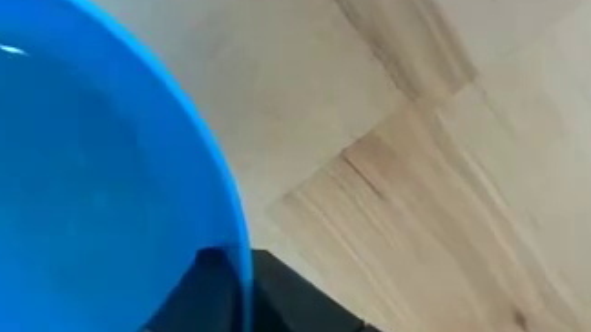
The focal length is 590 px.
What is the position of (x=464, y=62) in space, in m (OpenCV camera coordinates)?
(0.036, -0.022, 0.138)

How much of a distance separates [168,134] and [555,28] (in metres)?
0.086

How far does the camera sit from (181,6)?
122 millimetres

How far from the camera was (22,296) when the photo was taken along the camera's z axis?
0.446 ft

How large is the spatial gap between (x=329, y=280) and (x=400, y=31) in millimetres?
60

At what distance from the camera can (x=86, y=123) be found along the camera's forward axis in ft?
0.415

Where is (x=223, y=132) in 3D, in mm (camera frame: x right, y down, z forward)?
(-16, -8, 133)

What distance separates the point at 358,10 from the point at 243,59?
0.026 meters

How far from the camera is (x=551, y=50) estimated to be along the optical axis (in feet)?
0.462

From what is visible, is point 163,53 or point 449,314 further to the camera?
point 449,314

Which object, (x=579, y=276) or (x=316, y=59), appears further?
(x=579, y=276)

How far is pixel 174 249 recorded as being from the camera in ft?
0.449

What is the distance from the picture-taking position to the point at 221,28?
125mm

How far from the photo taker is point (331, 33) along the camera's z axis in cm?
13.0

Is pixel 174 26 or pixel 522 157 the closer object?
pixel 174 26

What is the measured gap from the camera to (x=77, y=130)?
127mm

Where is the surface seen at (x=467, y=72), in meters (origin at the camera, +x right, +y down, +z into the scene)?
(0.037, -0.020, 0.139)

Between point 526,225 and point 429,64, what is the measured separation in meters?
0.048

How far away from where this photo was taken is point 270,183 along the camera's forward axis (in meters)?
0.138

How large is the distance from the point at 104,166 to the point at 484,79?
86 millimetres
